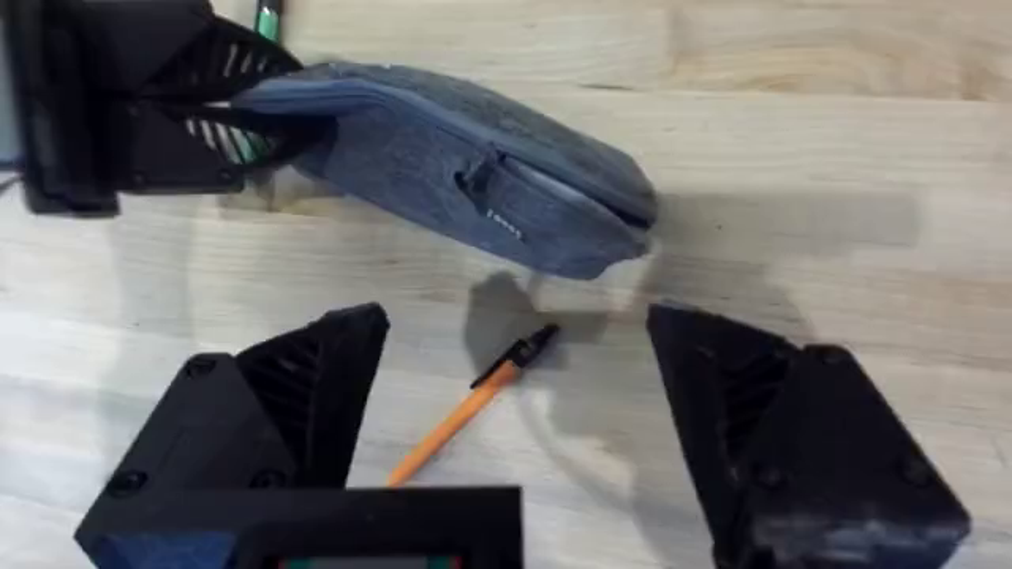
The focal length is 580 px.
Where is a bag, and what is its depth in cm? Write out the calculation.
Position in the image: (437, 149)
Endpoints: (269, 79), (645, 238)
Span in pixels = √((645 − 269)² + (238 − 79)²) = 408 px
Physical span ≈ 19.7 cm
Depth = focal length × physical span ÷ span in pixels = 580 × 19.7 ÷ 408 = 28.0 cm
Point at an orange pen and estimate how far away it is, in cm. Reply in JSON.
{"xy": [525, 350], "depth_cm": 33.9}
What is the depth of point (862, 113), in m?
0.31
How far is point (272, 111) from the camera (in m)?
0.28
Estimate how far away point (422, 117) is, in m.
0.26
